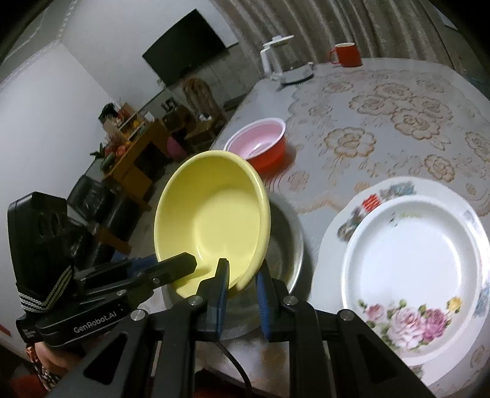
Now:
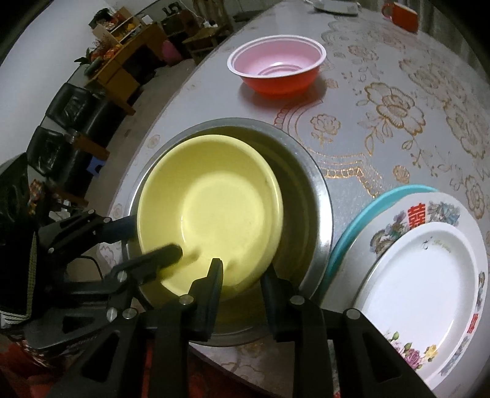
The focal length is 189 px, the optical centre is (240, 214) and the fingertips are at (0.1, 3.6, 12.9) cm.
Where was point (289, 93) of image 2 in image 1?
[269, 165]
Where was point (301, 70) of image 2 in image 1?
[270, 146]
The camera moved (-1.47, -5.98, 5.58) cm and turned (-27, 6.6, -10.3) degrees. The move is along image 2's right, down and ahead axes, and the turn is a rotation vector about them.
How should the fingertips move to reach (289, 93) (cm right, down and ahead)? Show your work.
Match in image 1: (269, 165)
Lens distortion: too large to triangulate
Depth: about 17.7 cm
Right of the camera: about 5.5 cm
Down from the camera: about -13.6 cm
From the fingertips = (right, down, depth) - fingertips = (5.5, -13.6, 17.7) - (0.1, 3.6, 12.9) = (5.4, -17.2, 4.8) cm
Between the fingers? no
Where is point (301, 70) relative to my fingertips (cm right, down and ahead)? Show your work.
Match in image 1: (270, 146)
Lens distortion: too large to triangulate
Depth: about 13.3 cm
Right of the camera: about 5.7 cm
Down from the camera: about -13.6 cm
From the fingertips = (right, down, depth) - fingertips = (5.7, -13.6, 13.3) - (0.1, 3.6, 12.9) = (5.6, -17.2, 0.4) cm
Between the fingers? no
